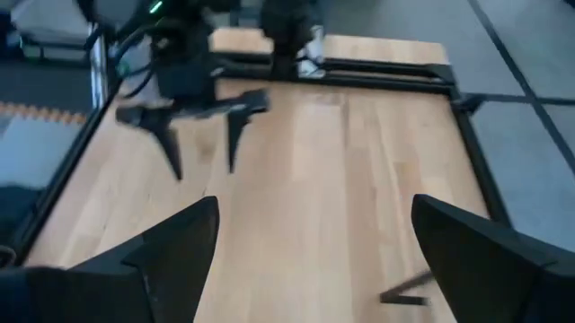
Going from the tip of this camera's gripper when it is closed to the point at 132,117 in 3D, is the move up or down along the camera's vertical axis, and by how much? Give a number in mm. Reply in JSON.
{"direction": "up", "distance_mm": 69}

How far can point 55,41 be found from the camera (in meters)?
0.668

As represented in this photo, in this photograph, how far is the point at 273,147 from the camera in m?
0.549

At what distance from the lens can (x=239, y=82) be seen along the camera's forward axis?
64.6 cm

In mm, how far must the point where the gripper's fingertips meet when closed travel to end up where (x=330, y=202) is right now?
391

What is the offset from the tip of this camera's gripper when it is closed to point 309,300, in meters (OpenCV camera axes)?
(0.024, 0.177, 0.298)

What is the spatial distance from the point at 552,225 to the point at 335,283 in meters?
1.645

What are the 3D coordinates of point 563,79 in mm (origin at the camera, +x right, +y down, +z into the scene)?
(1983, -581, 2055)

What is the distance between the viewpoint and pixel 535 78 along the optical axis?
2.053 metres

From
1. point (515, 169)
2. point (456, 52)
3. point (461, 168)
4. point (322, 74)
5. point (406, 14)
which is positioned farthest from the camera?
point (406, 14)

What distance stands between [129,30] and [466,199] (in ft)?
1.812

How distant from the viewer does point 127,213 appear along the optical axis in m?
0.468

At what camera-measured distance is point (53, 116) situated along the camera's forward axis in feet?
1.906

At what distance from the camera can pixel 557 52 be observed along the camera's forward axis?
2.225 metres

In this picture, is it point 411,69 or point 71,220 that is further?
point 411,69

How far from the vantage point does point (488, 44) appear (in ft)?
7.397

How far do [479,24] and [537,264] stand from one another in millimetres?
3037

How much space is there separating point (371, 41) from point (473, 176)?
0.413 m

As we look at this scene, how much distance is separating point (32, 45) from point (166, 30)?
587 mm

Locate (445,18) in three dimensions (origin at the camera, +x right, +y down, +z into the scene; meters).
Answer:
(1.346, -1.201, 2.426)

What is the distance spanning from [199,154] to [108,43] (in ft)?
0.982

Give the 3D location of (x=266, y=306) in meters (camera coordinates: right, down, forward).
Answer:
(-0.026, 0.201, 0.401)

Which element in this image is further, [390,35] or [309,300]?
[390,35]

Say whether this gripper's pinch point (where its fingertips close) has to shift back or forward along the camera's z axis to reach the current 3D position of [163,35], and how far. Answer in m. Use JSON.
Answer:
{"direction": "forward", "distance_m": 0.197}

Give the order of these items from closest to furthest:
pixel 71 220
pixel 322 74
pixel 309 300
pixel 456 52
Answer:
pixel 309 300, pixel 71 220, pixel 322 74, pixel 456 52

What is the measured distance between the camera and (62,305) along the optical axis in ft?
0.136

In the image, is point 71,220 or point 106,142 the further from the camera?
point 106,142
